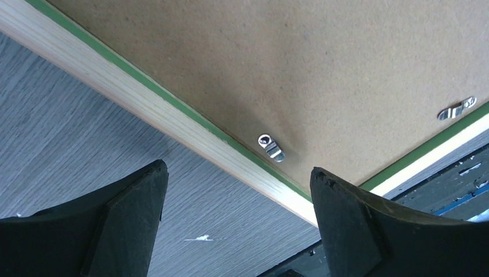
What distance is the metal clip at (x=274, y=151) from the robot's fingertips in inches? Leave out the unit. 1.1
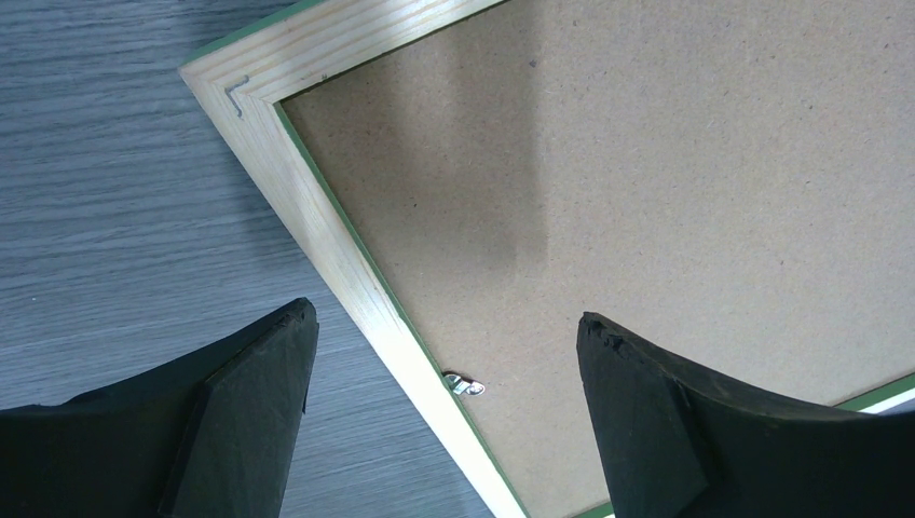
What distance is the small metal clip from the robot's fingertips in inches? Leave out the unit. 3.1
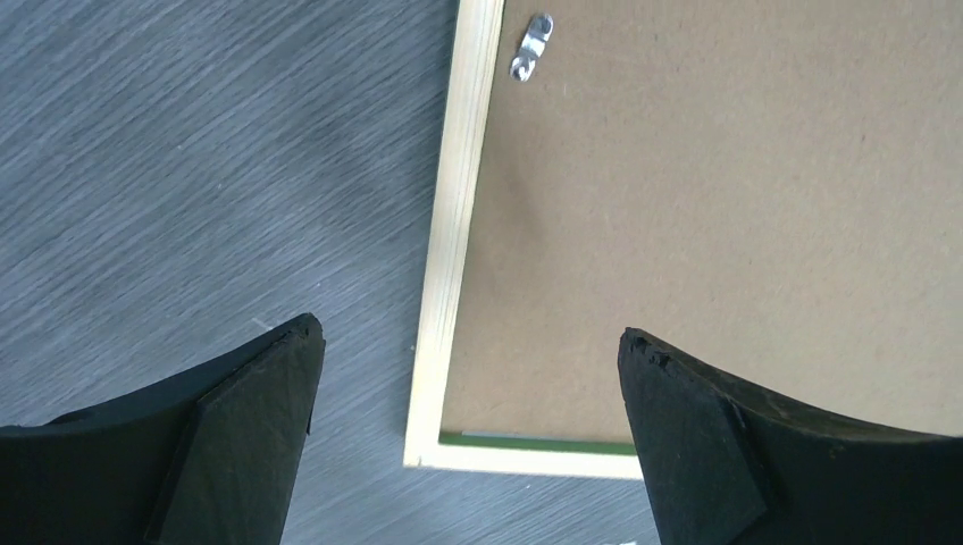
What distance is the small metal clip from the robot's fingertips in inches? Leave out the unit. 4.6
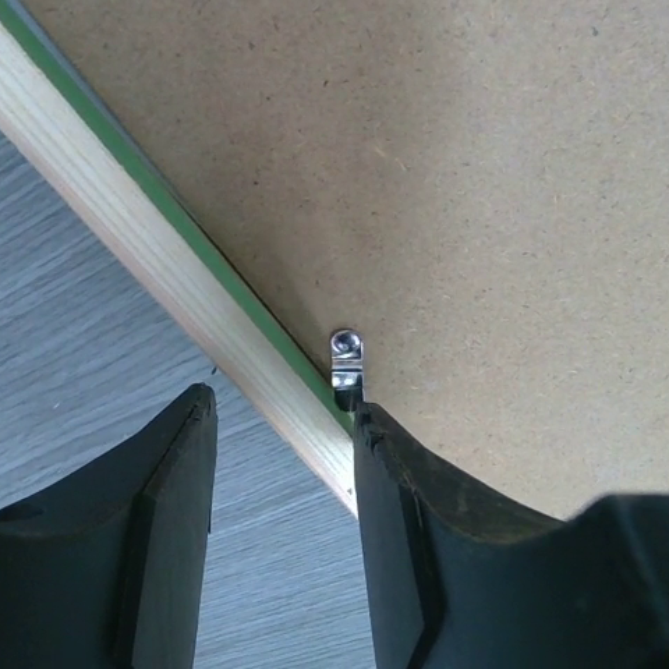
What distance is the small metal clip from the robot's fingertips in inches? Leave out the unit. 0.9
